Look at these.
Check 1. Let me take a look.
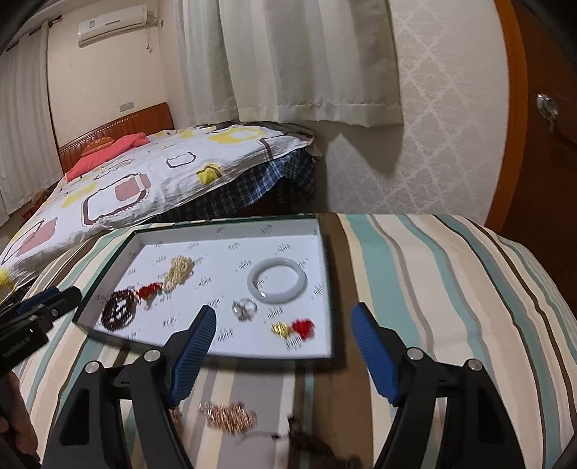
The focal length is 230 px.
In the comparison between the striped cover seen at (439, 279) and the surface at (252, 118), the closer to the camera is the striped cover seen at (439, 279).
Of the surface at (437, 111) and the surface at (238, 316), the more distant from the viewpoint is the surface at (437, 111).
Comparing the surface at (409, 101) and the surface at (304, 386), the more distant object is the surface at (409, 101).
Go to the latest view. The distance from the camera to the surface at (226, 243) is 13.7 inches.
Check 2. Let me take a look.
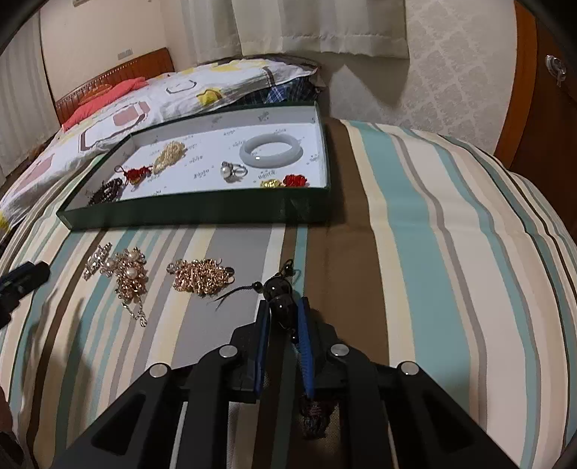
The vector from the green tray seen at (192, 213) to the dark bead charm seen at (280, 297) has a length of 4.2 inches.
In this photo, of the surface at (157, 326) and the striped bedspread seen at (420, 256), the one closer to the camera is the surface at (157, 326).
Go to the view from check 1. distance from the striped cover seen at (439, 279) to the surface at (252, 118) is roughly 42.0 inches
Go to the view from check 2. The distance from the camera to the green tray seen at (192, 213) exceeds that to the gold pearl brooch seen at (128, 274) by 1.4 inches.
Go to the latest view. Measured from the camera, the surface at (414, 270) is 5.5 inches away.
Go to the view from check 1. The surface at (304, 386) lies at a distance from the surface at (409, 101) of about 30.0 inches.
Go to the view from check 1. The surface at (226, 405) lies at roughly 6.0 inches from the camera.
